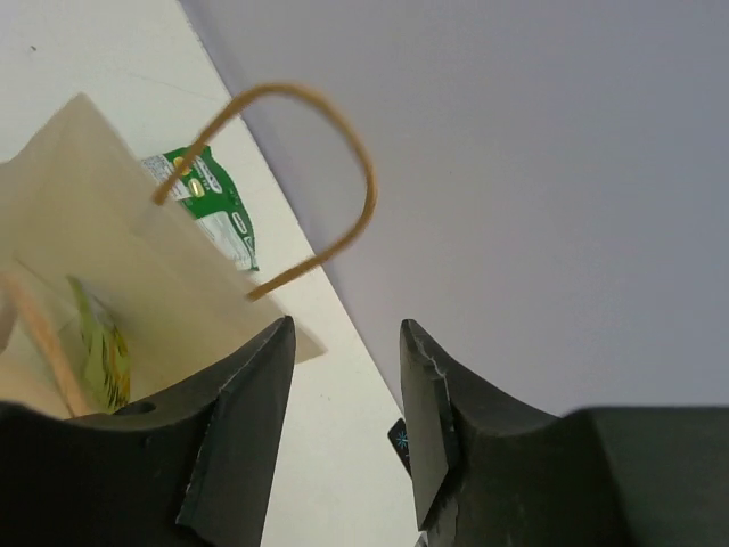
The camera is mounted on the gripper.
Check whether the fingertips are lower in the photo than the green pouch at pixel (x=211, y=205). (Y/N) Y.
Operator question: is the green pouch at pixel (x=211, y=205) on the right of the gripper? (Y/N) N.
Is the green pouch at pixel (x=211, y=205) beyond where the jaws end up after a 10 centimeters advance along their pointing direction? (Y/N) Y.
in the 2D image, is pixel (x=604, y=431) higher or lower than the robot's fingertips Lower.
